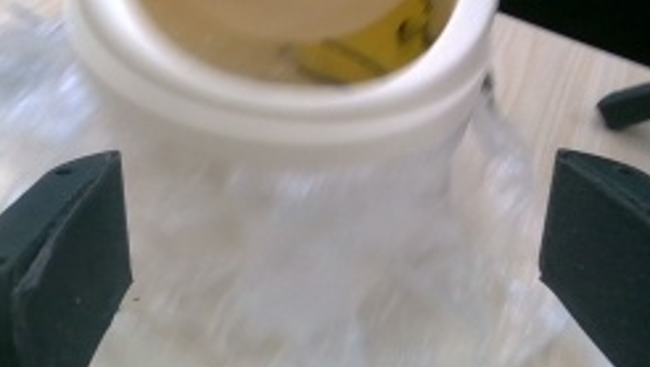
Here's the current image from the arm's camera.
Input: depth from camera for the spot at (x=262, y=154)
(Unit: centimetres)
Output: 14.2 centimetres
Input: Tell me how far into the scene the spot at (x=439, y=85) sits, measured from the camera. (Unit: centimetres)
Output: 15.2 centimetres
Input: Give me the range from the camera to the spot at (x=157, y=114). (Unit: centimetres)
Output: 14.1 centimetres
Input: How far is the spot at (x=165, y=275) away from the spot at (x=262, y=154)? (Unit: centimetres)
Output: 6.3 centimetres
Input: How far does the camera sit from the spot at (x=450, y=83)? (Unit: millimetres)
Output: 154 millimetres
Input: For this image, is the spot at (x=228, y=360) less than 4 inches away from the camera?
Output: No
